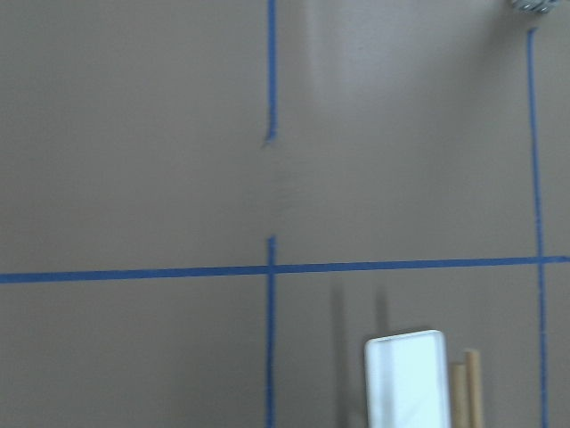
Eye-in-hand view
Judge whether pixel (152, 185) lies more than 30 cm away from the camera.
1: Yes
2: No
1
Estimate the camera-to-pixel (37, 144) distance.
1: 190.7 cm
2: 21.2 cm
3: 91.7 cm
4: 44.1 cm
4
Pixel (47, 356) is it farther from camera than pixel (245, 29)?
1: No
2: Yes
1
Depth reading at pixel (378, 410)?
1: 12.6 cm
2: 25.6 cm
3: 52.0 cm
3
